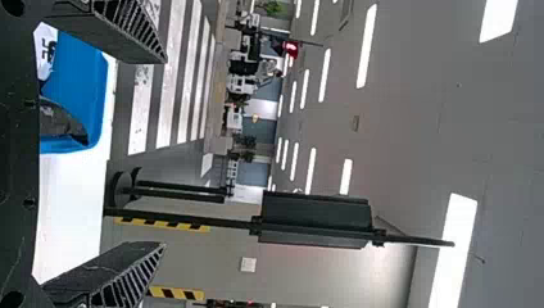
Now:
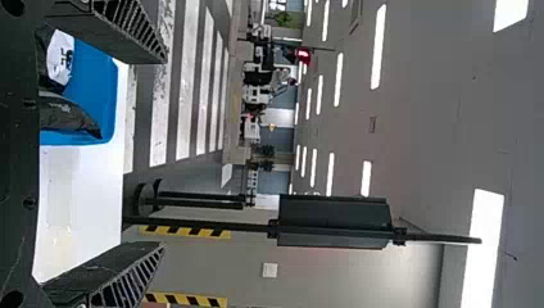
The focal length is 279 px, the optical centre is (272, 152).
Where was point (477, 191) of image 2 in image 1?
[453, 196]
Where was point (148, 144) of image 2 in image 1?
[127, 131]
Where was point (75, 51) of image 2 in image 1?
[58, 43]
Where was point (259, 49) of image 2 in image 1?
[247, 38]
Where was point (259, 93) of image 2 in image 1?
[244, 83]
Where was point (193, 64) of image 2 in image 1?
[178, 49]
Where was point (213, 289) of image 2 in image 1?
[189, 283]
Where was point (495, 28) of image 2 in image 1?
[481, 39]
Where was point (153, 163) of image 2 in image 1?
[132, 151]
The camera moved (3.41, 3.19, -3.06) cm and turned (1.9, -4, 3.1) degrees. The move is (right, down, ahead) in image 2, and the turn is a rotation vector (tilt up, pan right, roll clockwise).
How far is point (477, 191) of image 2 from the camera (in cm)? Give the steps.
Same point in image 1: (453, 196)
Lens distortion: small
Corrected for the turn = (453, 196) rotated by (-1.9, 4, -3.1) degrees = (486, 197)
Shift in x = 486 - 477 = 9 px, too small to triangulate
Depth ≈ 207.0 cm
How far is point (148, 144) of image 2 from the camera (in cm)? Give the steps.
Same point in image 1: (127, 131)
Lens distortion: small
Corrected for the turn = (127, 131) rotated by (-1.9, 4, -3.1) degrees = (150, 148)
Shift in y = 148 - 144 = 4 px, too small to triangulate
Depth ≈ 242.6 cm
